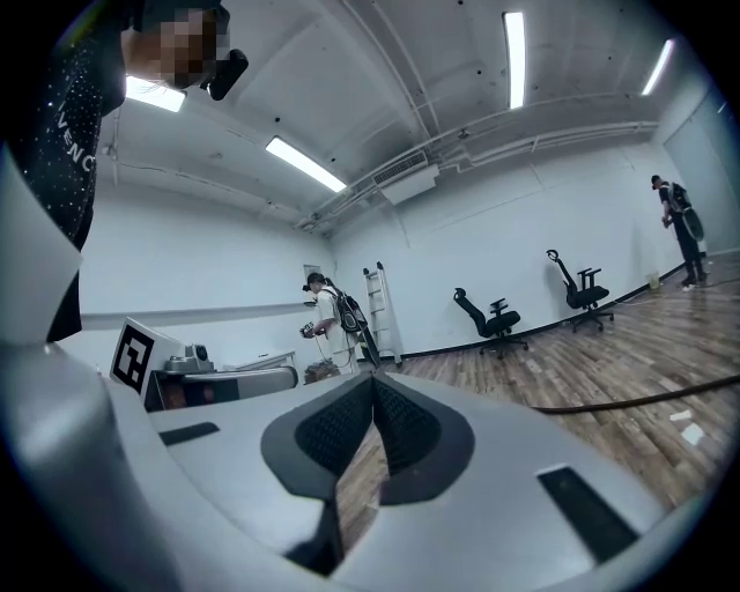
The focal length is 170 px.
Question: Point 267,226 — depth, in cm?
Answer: 287.3

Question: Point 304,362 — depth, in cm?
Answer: 292.5

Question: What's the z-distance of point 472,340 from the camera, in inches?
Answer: 106.9

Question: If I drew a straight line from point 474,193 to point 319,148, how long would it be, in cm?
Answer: 270.1

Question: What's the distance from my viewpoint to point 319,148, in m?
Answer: 2.158

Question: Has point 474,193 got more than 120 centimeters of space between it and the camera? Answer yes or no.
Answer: yes

